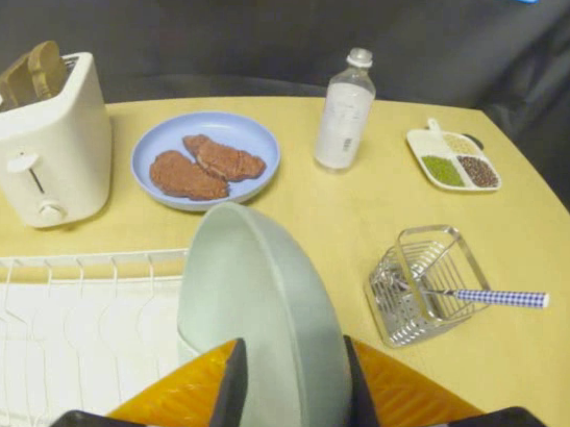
- Is the spot at (83, 388) farther from the camera than the spot at (413, 192), or is it the other way around? Reply in plain English.
- The spot at (413, 192) is further.
- Distance of the spot at (493, 96) from the lens? Reply in plain English.
- Its depth is about 80.5 cm.
- Pick the nearer of the spot at (264, 209) and the spot at (173, 270). Reply in plain English.
- The spot at (173, 270), I think.
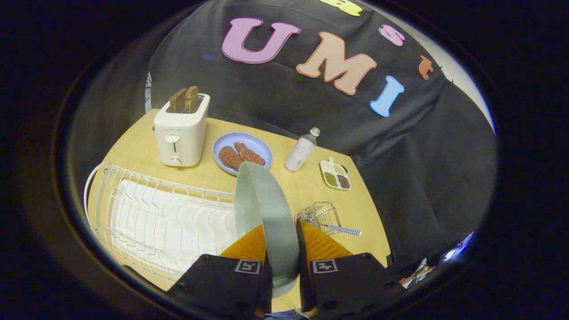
- Is the spot at (259, 253) farther from the camera than the spot at (378, 78), or is it the other way around? Reply in plain English.
- The spot at (378, 78) is further.
- Distance of the spot at (375, 248) from the lens? Reply in plain English.
- Its depth is about 42.2 cm.
- Pick the nearer of the spot at (344, 253) and the spot at (406, 165). Reply in plain English.
- The spot at (344, 253), I think.
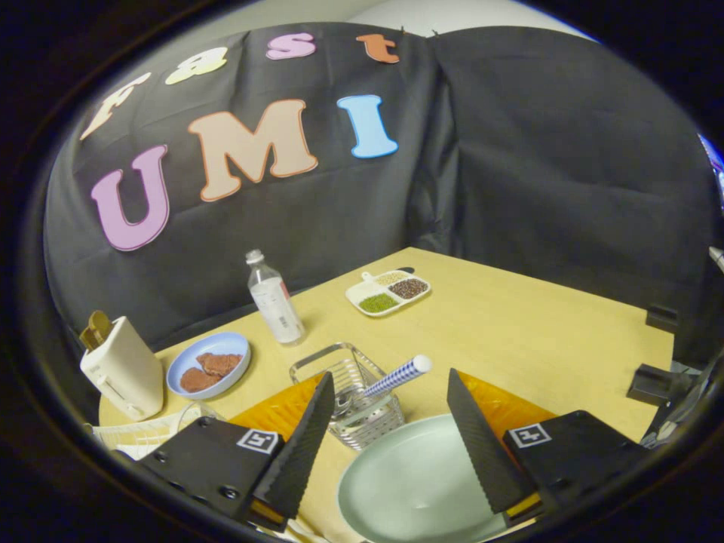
- Is the spot at (510, 218) farther from the camera than the spot at (332, 335), or is it the other way around? Reply in plain English.
- The spot at (510, 218) is further.
- Distance of the spot at (565, 150) from the lens? Reply in plain English.
- Its depth is about 53.7 cm.
